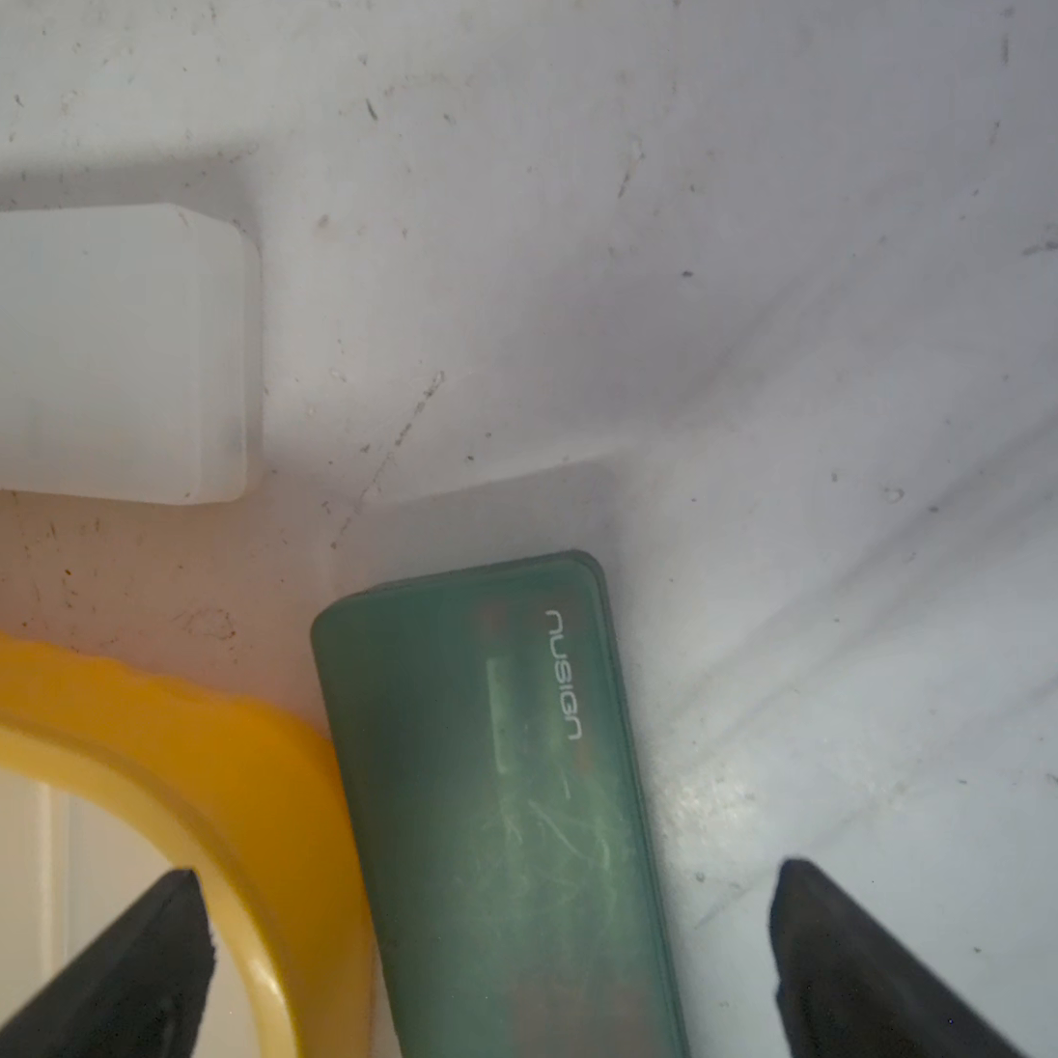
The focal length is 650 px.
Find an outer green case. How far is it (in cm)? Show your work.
Position in the image: (468, 667)
Opposite edges: (366, 883), (647, 833)
Apparent size = √((647 − 366)² + (883 − 833)²) = 285 px
Actual size ≈ 6.6 cm
Distance = focal length × actual size ÷ apparent size = 650 × 6.6 ÷ 285 = 15.1 cm
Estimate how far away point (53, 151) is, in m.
0.19
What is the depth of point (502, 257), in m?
0.16
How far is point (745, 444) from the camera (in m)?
0.15
